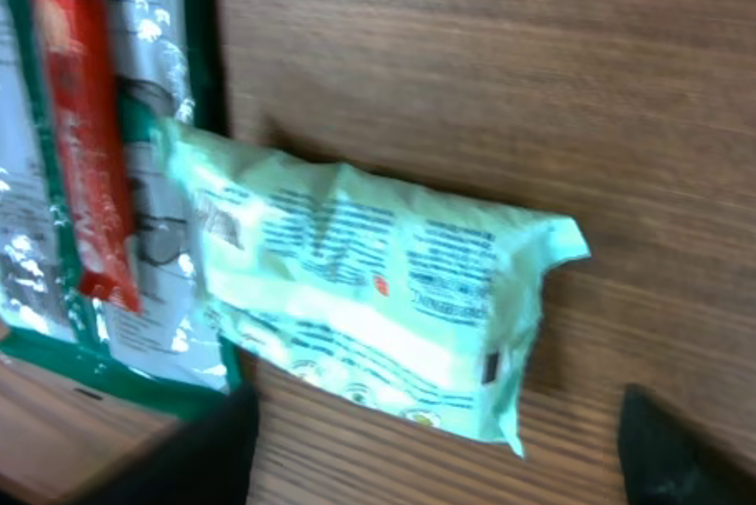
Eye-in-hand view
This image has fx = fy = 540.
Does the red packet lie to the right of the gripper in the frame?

No

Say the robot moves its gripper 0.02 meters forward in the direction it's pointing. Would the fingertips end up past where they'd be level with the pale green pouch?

No

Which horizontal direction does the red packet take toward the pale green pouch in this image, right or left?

right

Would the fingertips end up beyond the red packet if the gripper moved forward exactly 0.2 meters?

Yes

